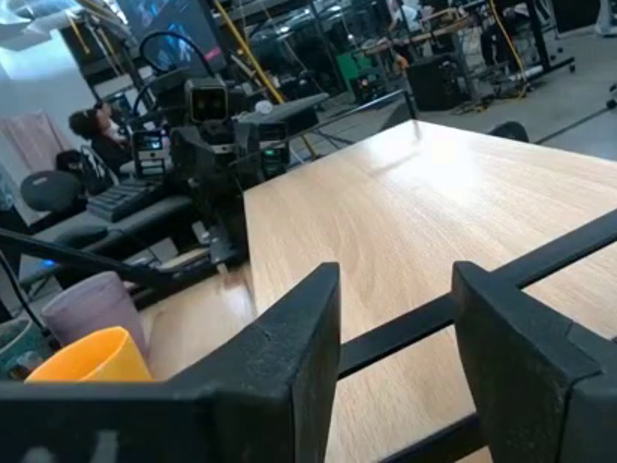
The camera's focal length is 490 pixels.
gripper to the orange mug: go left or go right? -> left
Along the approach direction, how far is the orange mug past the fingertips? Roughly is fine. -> 8 inches
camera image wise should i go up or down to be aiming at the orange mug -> down
